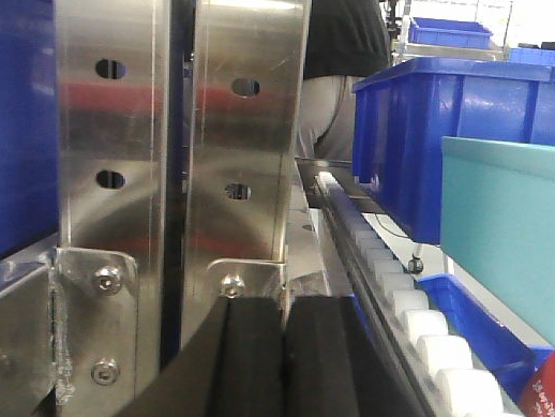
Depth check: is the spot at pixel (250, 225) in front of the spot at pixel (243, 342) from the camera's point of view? No
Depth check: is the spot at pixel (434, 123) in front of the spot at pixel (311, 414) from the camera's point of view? No
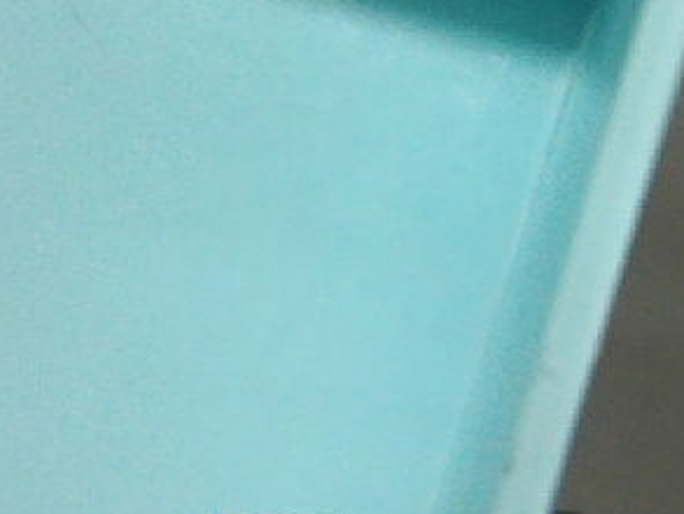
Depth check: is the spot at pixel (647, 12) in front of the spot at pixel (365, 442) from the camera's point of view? Yes
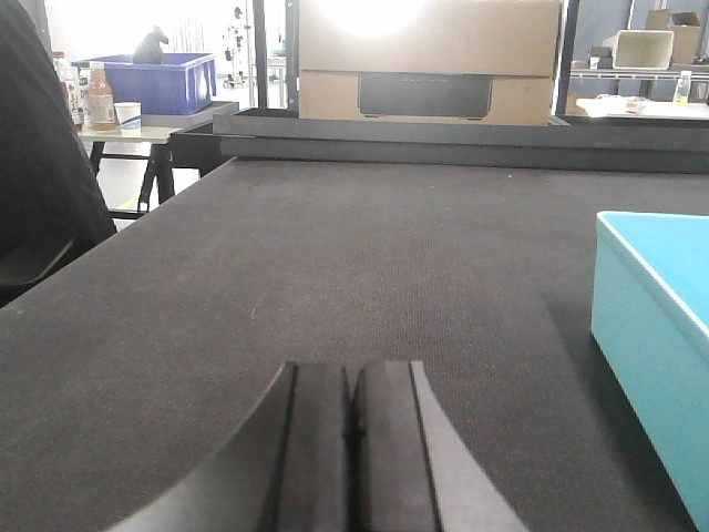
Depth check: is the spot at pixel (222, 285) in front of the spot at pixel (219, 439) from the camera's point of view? No
